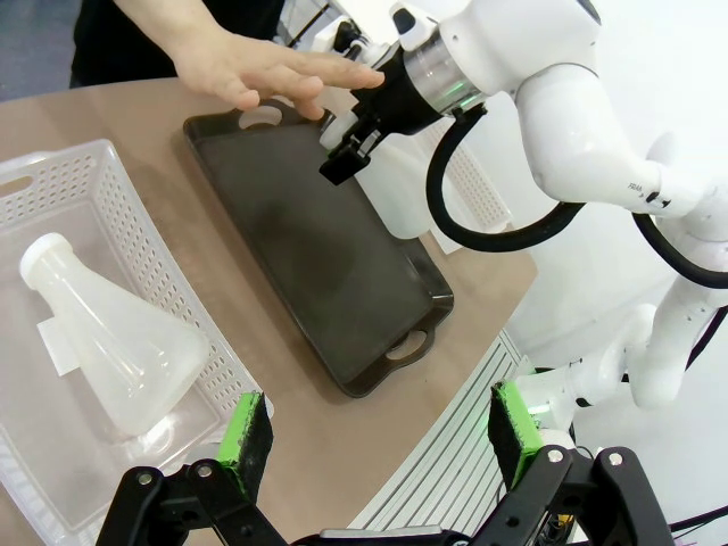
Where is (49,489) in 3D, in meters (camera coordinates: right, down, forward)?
(-0.246, 0.165, 0.223)

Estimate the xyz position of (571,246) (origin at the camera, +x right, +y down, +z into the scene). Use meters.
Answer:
(0.716, -0.111, 1.295)

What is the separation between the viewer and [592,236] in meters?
1.237

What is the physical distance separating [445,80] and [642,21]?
3.498 ft

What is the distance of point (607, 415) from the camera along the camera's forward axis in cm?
141.0

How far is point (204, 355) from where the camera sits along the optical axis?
288mm

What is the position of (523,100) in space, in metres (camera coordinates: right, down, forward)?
(0.140, -0.156, 0.319)

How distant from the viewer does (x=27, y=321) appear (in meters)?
0.267

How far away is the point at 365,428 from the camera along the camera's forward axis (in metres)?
0.455

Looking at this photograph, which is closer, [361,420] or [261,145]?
[361,420]

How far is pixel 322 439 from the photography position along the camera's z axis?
16.23 inches

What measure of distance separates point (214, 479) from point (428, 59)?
14.27 inches

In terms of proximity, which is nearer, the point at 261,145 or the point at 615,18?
the point at 261,145

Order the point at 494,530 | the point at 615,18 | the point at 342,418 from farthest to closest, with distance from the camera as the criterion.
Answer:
the point at 615,18 > the point at 342,418 > the point at 494,530

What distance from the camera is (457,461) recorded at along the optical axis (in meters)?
0.711

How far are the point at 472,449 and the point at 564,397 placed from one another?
0.866 feet

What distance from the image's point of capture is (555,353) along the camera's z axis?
144.5 centimetres

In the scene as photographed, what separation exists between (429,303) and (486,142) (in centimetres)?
107.6

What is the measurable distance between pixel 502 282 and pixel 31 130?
2.772ft

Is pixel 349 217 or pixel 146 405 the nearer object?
pixel 146 405

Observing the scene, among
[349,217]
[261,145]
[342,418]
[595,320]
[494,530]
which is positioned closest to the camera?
[494,530]

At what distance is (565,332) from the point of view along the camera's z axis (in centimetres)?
139.4

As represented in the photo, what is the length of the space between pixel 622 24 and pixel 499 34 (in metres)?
1.043
